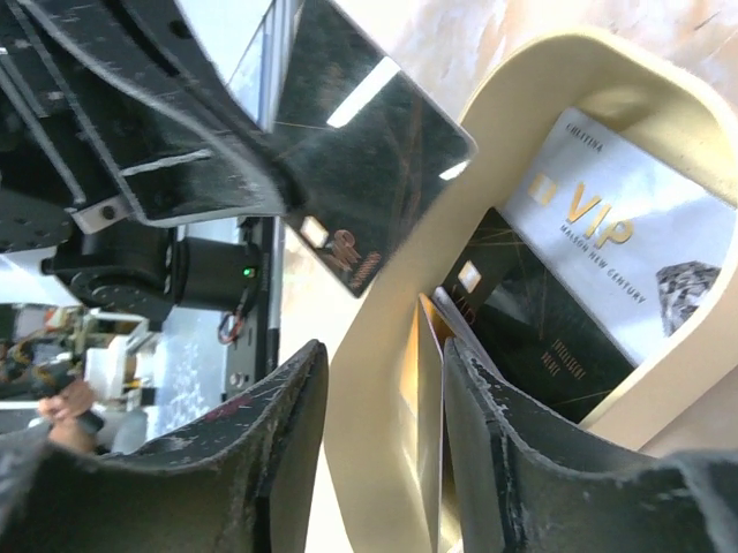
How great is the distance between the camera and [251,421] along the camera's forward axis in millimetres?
85

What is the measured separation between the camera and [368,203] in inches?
5.46

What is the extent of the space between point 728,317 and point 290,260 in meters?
0.340

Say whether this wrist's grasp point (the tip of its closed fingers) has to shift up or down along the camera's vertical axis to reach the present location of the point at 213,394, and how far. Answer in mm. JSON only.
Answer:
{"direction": "down", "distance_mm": 102}

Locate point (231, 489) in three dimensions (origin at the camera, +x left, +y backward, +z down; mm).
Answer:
(16, -57, 24)

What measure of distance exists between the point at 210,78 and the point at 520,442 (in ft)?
0.527

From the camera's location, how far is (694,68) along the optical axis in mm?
139

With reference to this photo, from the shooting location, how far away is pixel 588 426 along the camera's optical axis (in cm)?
10.7

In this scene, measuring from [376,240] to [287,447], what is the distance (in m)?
0.073

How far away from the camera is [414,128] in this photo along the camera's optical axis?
11.6 cm

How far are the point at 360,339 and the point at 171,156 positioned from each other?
103 mm

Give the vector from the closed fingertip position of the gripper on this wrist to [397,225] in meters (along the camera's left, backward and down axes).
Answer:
(-0.003, 0.013, -0.035)

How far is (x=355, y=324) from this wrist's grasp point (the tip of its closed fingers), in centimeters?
6.3

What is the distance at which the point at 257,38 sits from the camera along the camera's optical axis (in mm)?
576

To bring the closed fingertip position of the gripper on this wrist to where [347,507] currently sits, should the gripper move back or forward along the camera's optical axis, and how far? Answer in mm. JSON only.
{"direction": "forward", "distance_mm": 53}

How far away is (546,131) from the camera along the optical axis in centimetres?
17.1

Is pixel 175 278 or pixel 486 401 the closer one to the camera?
pixel 486 401

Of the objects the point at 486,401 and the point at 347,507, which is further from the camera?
the point at 347,507

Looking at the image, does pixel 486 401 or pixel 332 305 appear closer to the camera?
pixel 486 401

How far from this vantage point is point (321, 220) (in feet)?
0.513

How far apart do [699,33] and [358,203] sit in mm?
112

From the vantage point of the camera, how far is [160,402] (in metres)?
0.777

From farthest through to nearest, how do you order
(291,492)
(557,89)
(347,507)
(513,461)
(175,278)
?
(175,278)
(347,507)
(557,89)
(291,492)
(513,461)

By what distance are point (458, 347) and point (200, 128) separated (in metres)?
0.109

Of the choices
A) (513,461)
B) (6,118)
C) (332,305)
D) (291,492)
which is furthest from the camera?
(332,305)

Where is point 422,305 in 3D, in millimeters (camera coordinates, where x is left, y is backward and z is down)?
(-22, -198, 12)

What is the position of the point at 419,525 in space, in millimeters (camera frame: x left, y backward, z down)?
(-21, -204, 103)
